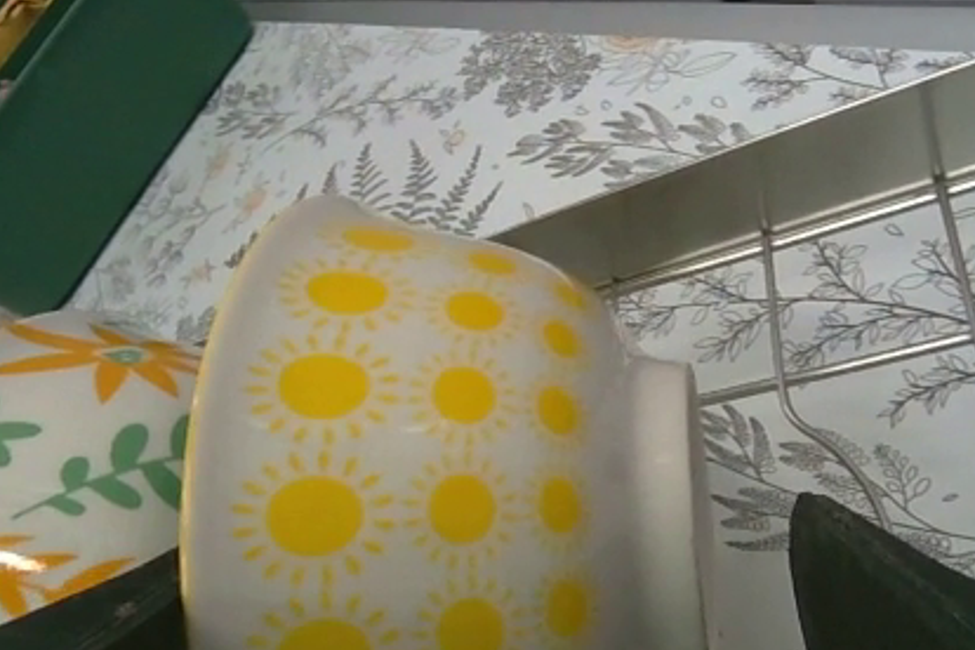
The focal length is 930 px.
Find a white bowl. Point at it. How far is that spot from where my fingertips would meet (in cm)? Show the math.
Where the fingertips would meet: pixel (545, 511), depth ≈ 14.9 cm
White bowl: pixel (446, 524), depth ≈ 10.9 cm
Ahead = object depth - fingertip depth = 10.9 - 14.9 = -4.0 cm
Right of the fingertips ≈ -1.1 cm
Down from the fingertips ≈ -0.4 cm
Distance = √(ahead² + right² + down²) = √((-4.0)² + (-1.1)² + (-0.4)²) = 4.2 cm
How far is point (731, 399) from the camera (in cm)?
24.8
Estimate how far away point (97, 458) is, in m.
0.156
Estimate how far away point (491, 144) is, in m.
0.363
